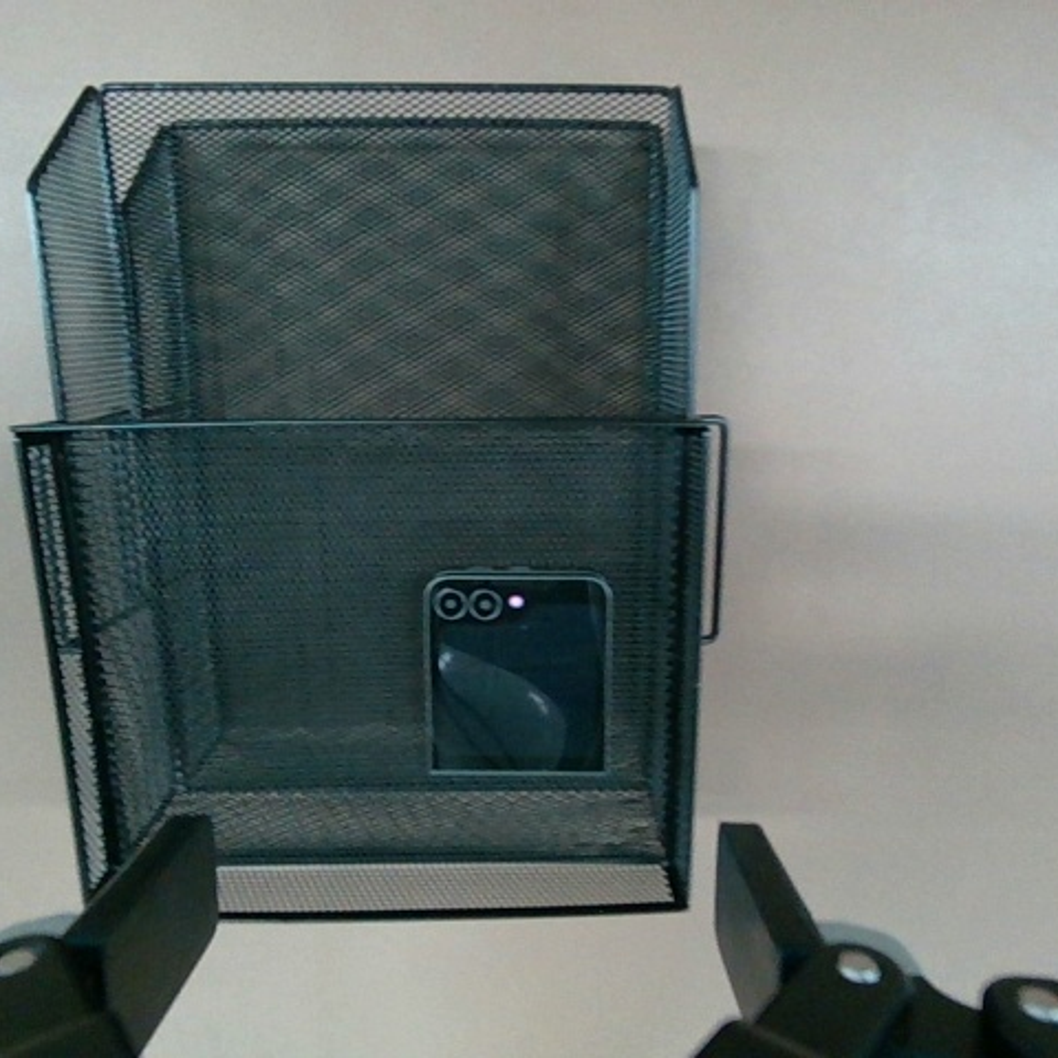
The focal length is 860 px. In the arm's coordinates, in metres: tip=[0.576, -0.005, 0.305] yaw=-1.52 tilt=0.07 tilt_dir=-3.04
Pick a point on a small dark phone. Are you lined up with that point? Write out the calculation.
Small dark phone: at (516, 640)
Where the gripper would land: (495, 607)
Gap right in the image: about 0.008 m
Gap up in the image: about -0.012 m
Image right, in the arm's axes = (cos(yaw), sin(yaw)) = (cos(-1.52), sin(-1.52)) = (0.051, -0.999)
Image up, in the arm's axes = (-sin(yaw), cos(yaw)) = (0.999, 0.051)
Move = gap right * image right + gap up * image up = 0.008 * (0.051, -0.999) + (-0.012) * (0.999, 0.051) = (-0.012, -0.009) m
New position = tip + move = (0.576, -0.005) + (-0.012, -0.009) = (0.564, -0.014) m
Distance to move = sqrt((-0.012)^2 + (-0.009)^2) = 0.015 m
Lined up (within 0.02 m)? 0.015 < 0.02, so yes
